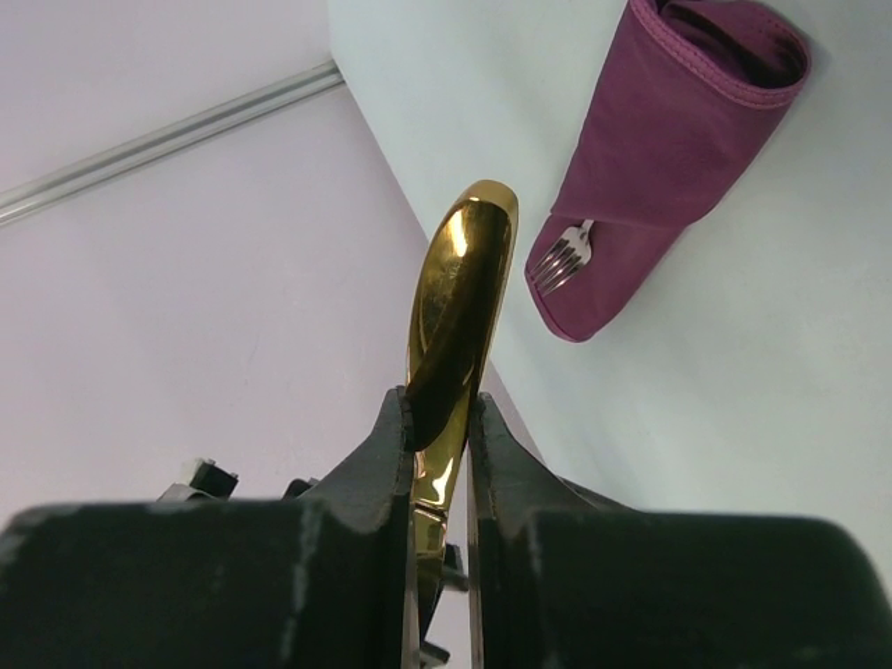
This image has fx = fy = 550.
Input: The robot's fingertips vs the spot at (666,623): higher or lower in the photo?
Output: higher
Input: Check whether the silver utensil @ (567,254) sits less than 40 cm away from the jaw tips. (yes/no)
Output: yes
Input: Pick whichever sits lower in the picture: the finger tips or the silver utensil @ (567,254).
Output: the finger tips
